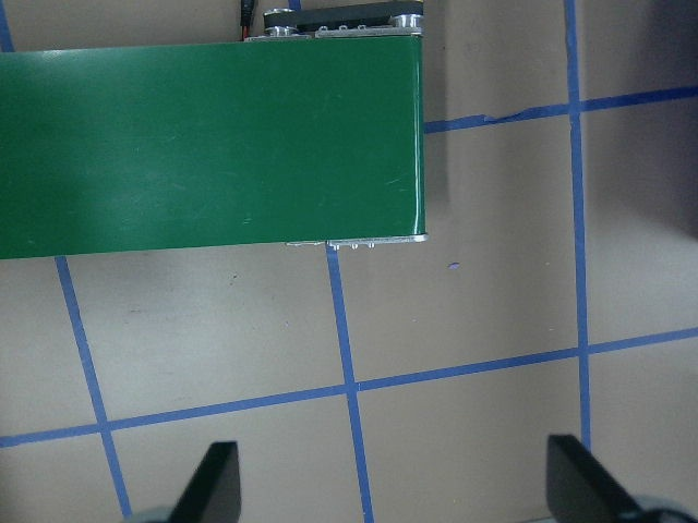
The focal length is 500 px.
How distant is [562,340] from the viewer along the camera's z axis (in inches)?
20.13

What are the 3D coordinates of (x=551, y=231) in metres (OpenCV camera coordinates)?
(0.189, -0.026, 0.486)

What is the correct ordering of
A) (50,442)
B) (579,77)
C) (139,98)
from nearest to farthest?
(139,98) < (579,77) < (50,442)

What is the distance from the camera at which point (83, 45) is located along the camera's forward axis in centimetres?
42.3

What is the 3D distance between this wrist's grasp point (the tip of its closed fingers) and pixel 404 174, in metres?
0.27

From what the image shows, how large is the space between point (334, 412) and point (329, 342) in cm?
7.5

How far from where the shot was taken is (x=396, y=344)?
499 millimetres

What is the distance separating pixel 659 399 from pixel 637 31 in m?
0.37

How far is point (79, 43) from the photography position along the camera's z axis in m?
0.42

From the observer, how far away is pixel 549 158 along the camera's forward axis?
0.47 m

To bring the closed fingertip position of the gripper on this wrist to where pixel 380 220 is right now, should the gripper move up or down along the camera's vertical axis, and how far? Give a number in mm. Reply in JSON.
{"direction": "up", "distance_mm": 90}

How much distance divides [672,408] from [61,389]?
2.055 feet

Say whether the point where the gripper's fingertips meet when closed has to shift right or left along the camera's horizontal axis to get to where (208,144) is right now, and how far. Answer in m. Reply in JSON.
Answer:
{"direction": "left", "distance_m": 0.122}

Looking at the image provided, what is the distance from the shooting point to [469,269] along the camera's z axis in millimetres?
488

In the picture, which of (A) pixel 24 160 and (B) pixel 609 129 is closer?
(A) pixel 24 160

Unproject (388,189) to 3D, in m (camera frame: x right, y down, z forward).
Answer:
(0.026, -0.055, 0.397)

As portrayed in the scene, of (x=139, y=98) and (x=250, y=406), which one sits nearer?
(x=139, y=98)

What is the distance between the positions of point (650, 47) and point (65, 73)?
1.611ft

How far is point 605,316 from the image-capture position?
0.51m

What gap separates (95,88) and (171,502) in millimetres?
407

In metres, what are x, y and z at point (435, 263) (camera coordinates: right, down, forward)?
(0.077, 0.005, 0.484)

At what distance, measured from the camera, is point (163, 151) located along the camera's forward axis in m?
0.38

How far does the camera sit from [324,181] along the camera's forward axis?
392 mm

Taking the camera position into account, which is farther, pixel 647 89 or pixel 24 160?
pixel 647 89

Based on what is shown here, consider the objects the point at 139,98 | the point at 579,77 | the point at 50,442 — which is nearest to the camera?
the point at 139,98

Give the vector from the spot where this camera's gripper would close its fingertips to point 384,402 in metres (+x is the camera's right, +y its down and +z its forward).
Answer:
(0.018, 0.087, 0.352)

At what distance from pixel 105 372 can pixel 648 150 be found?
0.56 meters
